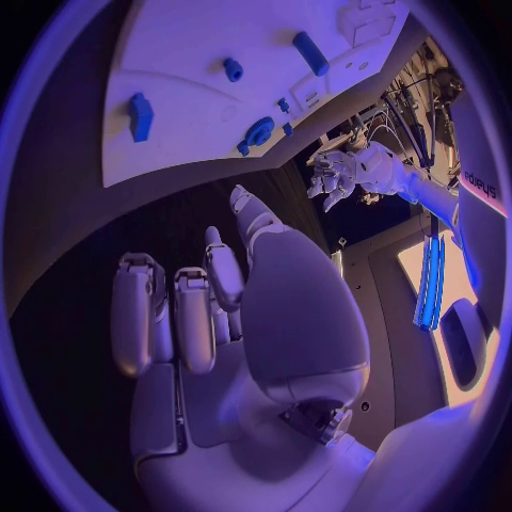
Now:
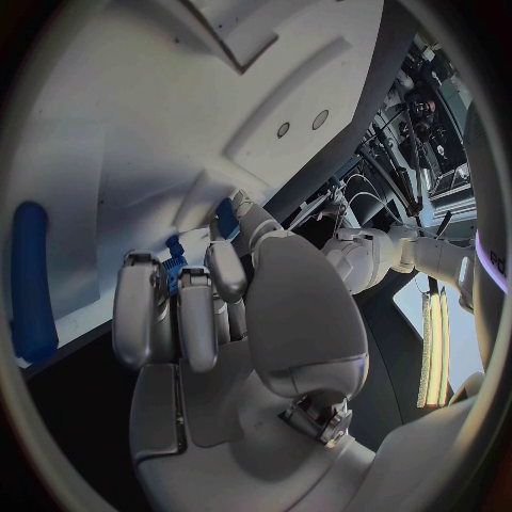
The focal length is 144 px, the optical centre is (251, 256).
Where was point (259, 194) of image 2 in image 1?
[322, 98]
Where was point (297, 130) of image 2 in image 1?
[352, 68]
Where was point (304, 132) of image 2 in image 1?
[354, 70]
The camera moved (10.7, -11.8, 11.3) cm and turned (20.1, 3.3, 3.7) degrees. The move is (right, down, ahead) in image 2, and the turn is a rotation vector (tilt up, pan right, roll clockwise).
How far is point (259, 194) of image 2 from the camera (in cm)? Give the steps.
In image 1: (322, 98)
Lens distortion: too large to triangulate
Depth ≈ 18.4 cm
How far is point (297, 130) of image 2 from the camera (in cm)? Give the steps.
In image 1: (352, 68)
Lens distortion: too large to triangulate
Depth ≈ 10.5 cm
